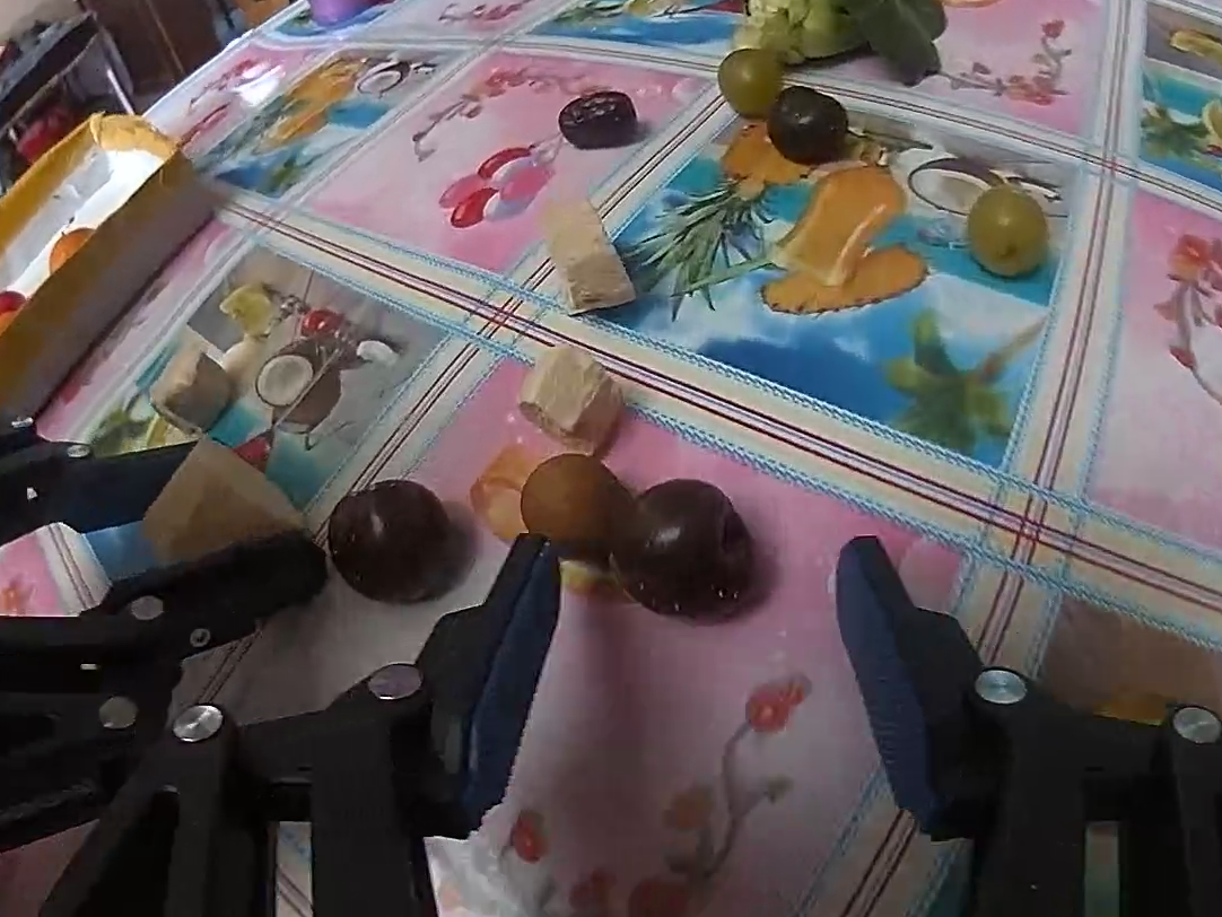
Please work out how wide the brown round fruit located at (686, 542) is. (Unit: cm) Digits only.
2.5
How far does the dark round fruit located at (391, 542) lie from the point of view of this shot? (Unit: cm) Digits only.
12.9
